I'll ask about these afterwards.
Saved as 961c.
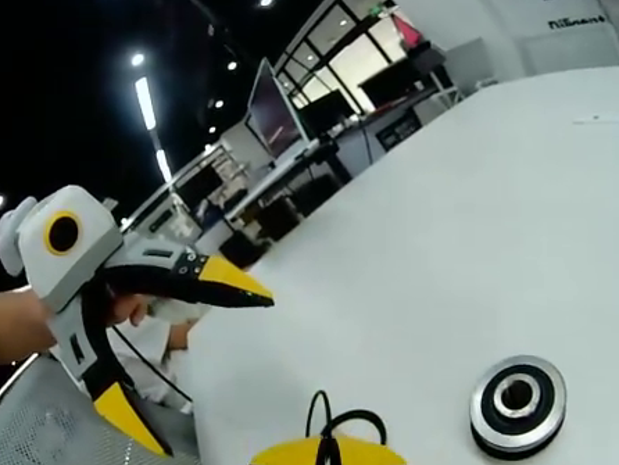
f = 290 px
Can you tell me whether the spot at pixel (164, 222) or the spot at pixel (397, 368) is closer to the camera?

spot at pixel (397, 368)

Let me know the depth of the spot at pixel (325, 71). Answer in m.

3.70

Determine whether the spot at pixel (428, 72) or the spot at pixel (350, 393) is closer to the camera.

spot at pixel (350, 393)

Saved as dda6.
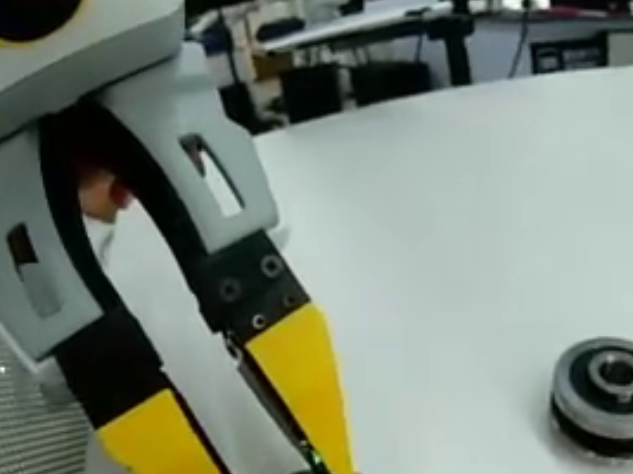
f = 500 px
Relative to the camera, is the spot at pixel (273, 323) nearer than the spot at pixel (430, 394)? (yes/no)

yes

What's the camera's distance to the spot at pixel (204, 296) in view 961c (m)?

0.17

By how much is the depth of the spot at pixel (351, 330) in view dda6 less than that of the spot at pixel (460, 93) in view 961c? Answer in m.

1.76

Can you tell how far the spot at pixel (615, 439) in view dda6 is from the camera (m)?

0.12

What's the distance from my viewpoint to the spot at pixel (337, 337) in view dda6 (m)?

0.21

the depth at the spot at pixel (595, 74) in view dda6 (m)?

0.64

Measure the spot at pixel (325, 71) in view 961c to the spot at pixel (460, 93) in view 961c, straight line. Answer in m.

2.27

